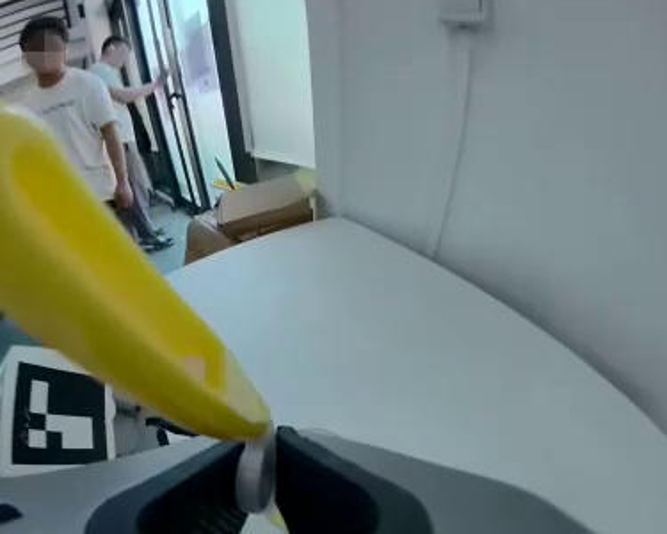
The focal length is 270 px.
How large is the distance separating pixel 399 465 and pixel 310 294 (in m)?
0.418

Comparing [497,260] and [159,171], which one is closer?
[497,260]

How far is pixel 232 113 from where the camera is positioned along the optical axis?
4.500 feet

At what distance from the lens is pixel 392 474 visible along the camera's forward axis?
0.069 m

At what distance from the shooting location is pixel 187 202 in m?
2.608

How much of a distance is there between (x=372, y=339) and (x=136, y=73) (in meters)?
3.410

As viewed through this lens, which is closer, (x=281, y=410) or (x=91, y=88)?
(x=281, y=410)

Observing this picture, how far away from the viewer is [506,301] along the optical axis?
1.707 feet

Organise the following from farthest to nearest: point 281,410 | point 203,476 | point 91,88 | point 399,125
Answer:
point 91,88, point 399,125, point 281,410, point 203,476

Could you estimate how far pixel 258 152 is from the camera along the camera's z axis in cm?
146.7

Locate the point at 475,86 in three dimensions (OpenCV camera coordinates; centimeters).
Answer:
(26.0, -31.4, 42.6)

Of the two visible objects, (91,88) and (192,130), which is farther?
(192,130)

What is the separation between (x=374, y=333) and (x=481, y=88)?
1.501ft

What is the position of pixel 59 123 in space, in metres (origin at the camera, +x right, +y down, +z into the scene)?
(-1.147, -0.693, 0.740)

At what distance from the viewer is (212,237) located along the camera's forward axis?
793mm

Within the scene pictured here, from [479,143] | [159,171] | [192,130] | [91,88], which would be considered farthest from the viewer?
[159,171]

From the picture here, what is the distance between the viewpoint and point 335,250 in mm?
618

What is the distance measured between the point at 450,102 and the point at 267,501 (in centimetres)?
60.6

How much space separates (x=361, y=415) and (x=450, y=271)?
0.411 m

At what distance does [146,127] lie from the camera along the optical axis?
2.396m

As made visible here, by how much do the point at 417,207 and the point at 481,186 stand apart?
14.9 centimetres

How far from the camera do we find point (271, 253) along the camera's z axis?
0.595 metres

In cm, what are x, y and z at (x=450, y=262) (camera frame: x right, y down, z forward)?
(26.0, -1.2, 59.7)
